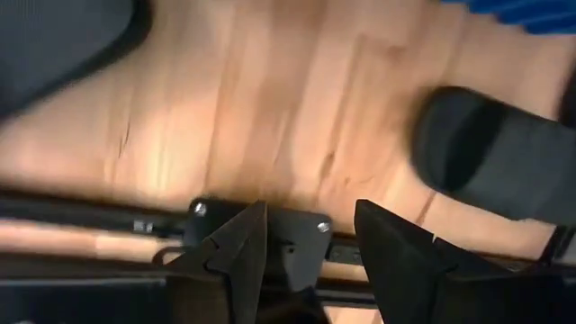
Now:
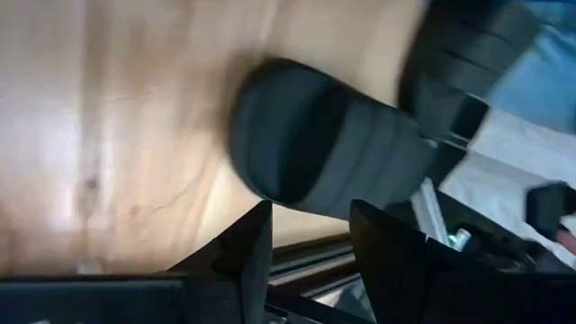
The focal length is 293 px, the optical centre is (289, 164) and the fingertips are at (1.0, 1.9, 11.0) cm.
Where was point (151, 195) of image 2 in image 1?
[358, 172]
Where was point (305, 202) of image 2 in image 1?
[463, 190]
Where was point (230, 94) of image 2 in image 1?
[414, 110]
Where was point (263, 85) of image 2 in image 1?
[437, 103]
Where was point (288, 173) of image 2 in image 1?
[453, 165]
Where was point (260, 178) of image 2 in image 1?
[433, 168]
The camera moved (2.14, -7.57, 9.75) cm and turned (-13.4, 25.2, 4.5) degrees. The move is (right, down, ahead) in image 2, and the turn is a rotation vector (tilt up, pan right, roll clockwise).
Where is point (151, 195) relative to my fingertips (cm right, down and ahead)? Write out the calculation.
Match in image 1: (358, 172)
Lens distortion: small
With the camera's turn undone = (358, 172) rotated by (13.4, -25.2, -4.5) degrees = (224, 101)
Parallax in y = 101 - 195 = -94 px
Pixels from centre = 101 - 164 = -63 px
Depth = (focal length * move down - pixels from centre * move ahead) / parallax = (293 * (-7.57) - (-63) * 9.75) / (-94) = (-2218.01 - (-614.25)) / (-94) = -1603.76 / (-94) = 17.1 cm
Right of the camera = (x - centre x) * depth / focal length = (151 - 289) * 17.1 / 293 = -8.1 cm
Down from the camera = (y - centre y) * depth / focal length = (195 - 164) * 17.1 / 293 = 1.8 cm
Offset = (right, down, depth) - fingertips = (-8.1, 1.8, 17.1) - (1.0, 1.9, 11.0) = (-9.1, -0.1, 6.1) cm
Would the fingertips close on that exact spot? no
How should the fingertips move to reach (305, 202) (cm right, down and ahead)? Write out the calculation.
Match in image 1: (463, 190)
Lens distortion: small
With the camera's turn undone = (463, 190) rotated by (13.4, -25.2, -4.5) degrees = (317, 114)
Parallax in y = 114 - 202 = -88 px
Pixels from centre = 114 - 164 = -50 px
Depth = (focal length * move down - pixels from centre * move ahead) / parallax = (293 * (-7.57) - (-50) * 9.75) / (-88) = (-2218.01 - (-487.5)) / (-88) = -1730.51 / (-88) = 19.7 cm
Right of the camera = (x - centre x) * depth / focal length = (305 - 289) * 19.7 / 293 = 1.1 cm
Down from the camera = (y - centre y) * depth / focal length = (202 - 164) * 19.7 / 293 = 2.6 cm
Offset = (right, down, depth) - fingertips = (1.1, 2.6, 19.7) - (1.0, 1.9, 11.0) = (0.1, 0.7, 8.7) cm
Would the fingertips close on that exact spot? no
